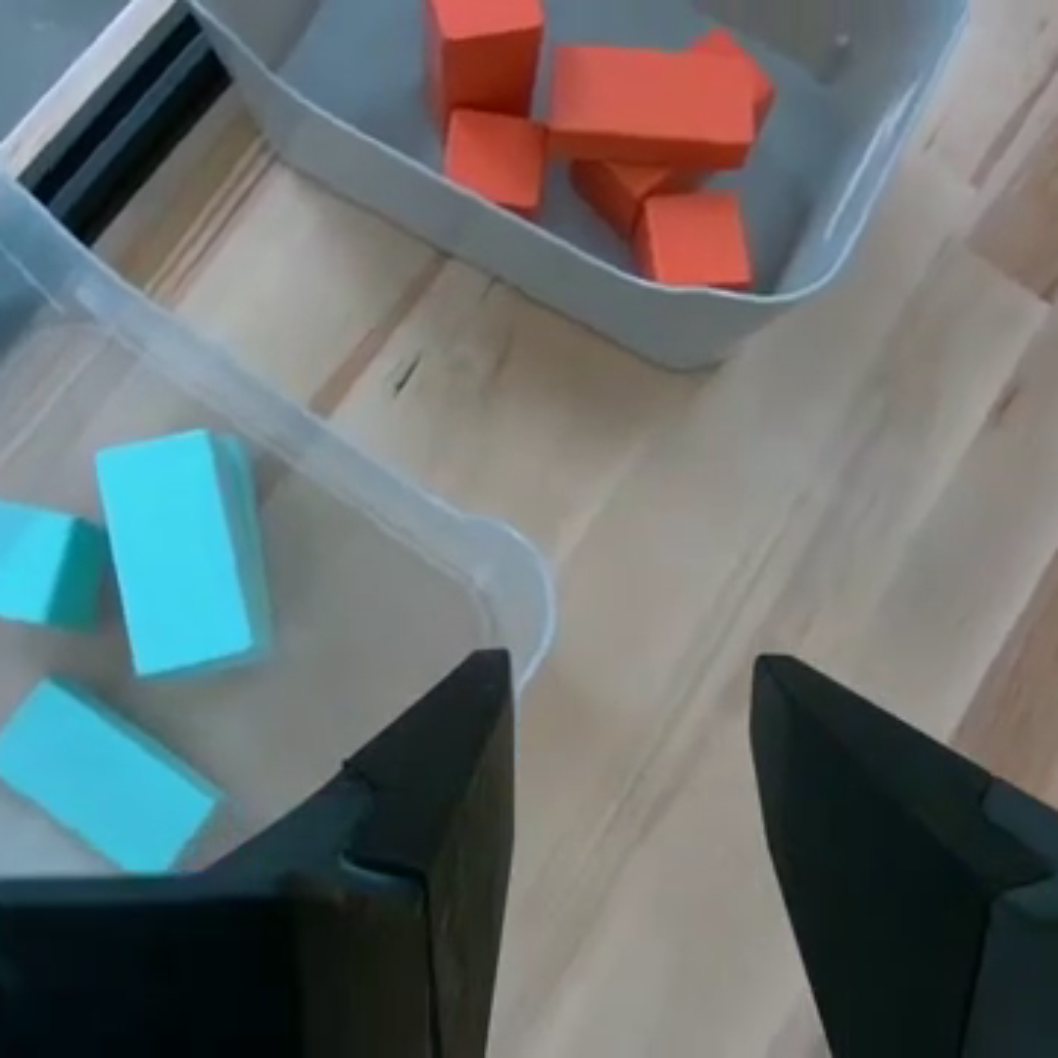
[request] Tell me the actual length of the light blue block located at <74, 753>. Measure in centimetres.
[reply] 5.9 centimetres
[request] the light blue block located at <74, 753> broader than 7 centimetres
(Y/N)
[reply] N
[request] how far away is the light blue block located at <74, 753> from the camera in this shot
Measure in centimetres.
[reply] 26.1 centimetres
